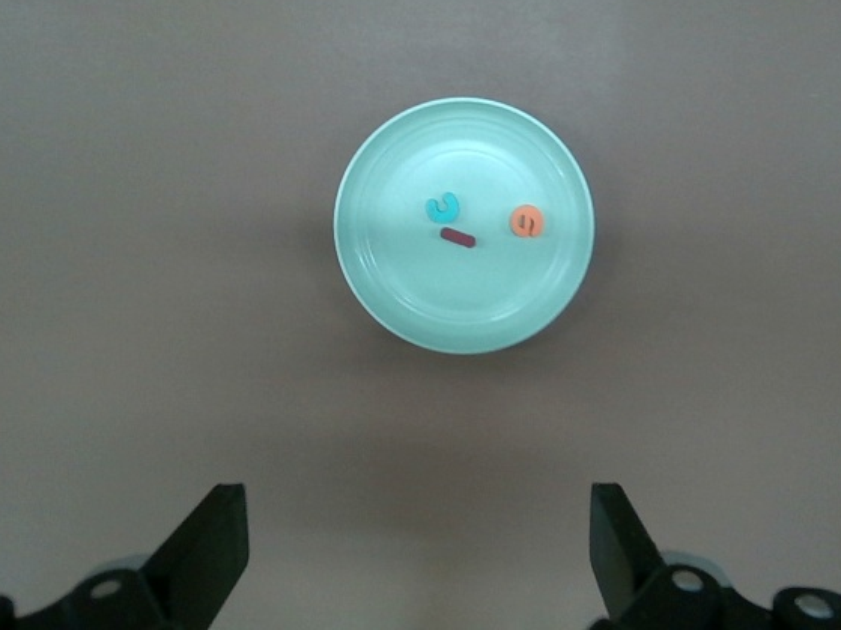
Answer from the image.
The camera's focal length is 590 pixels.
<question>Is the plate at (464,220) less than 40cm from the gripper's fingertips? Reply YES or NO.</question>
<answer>YES</answer>
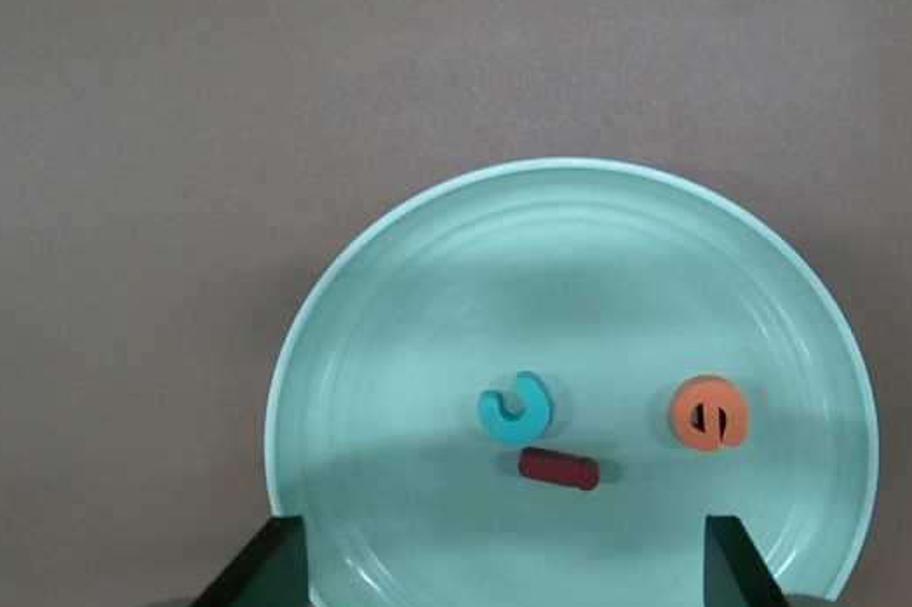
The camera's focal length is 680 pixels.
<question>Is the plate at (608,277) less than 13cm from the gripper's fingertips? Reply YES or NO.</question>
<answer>YES</answer>
